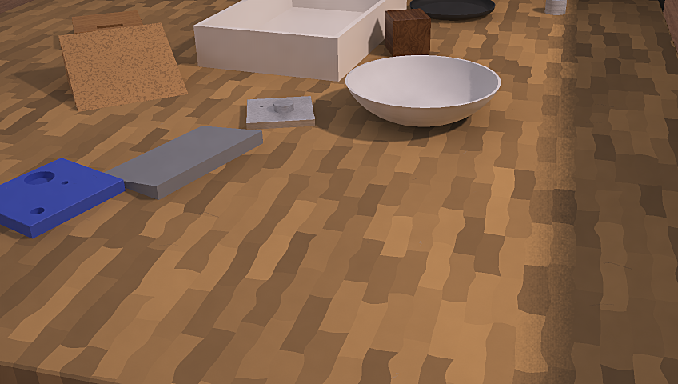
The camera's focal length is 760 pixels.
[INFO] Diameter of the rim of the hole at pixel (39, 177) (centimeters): 3
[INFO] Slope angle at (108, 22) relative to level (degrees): 1
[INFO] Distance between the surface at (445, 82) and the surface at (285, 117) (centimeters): 22
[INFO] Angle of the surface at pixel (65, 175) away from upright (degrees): 90
